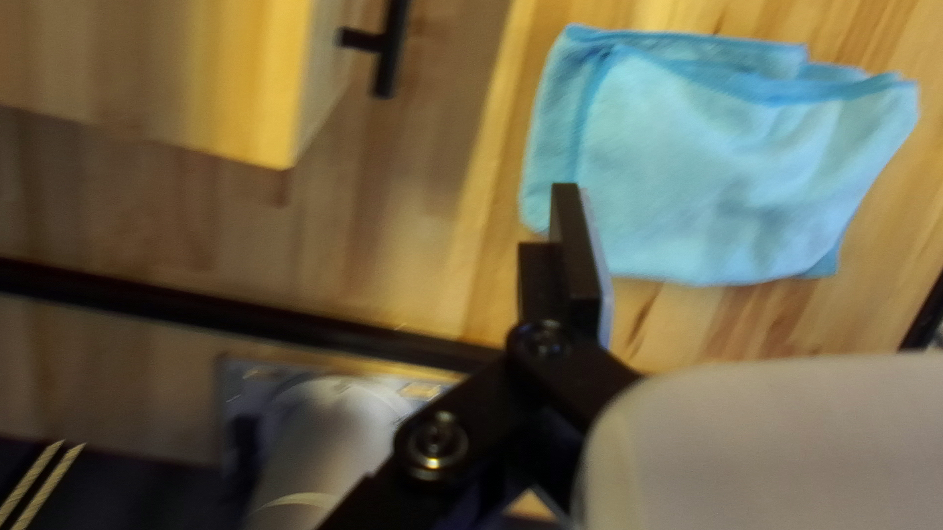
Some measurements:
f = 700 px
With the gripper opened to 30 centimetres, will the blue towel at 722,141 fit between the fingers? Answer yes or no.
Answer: yes
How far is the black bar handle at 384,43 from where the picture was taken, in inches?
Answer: 13.9 inches
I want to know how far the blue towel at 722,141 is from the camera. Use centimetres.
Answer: 40.7 centimetres
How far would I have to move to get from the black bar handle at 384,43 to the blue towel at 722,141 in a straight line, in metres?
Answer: 0.199 metres
